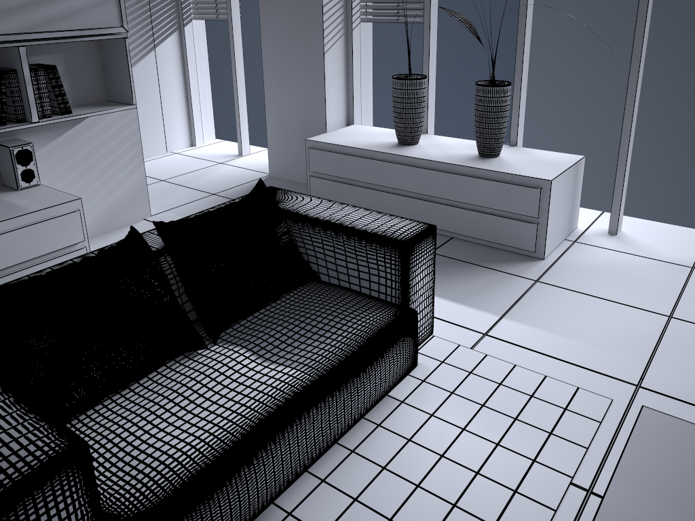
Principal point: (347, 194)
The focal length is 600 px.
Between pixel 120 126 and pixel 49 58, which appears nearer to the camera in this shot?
pixel 49 58

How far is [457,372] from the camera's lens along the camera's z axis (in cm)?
229

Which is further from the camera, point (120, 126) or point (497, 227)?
point (120, 126)

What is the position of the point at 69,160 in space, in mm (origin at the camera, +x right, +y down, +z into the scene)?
(-1600, -193, 3443)

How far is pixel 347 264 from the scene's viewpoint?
2.27 metres

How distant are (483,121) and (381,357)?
1.87m

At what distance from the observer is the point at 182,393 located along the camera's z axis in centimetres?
172

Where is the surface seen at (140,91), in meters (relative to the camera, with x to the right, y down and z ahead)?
(-1.80, -0.89, 5.22)

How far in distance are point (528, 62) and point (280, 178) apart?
6.80 feet

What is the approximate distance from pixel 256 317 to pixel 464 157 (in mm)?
1841

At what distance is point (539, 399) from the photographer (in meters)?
2.13

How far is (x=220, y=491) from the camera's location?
1.44 meters

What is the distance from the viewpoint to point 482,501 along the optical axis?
171 centimetres

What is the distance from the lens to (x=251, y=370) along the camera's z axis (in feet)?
5.97

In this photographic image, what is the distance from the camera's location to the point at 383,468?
1.83 metres

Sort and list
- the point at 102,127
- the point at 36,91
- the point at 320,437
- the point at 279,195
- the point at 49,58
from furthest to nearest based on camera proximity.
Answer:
1. the point at 102,127
2. the point at 49,58
3. the point at 36,91
4. the point at 279,195
5. the point at 320,437

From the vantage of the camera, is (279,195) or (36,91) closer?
(279,195)

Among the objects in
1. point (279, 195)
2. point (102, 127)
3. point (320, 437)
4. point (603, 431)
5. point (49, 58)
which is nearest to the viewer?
point (320, 437)

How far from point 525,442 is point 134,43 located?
14.7 feet

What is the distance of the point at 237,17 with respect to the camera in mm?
5057

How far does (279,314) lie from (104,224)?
2012 millimetres

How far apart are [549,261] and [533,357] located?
3.08ft

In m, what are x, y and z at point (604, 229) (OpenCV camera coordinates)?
(1.55, 0.22, 3.61)
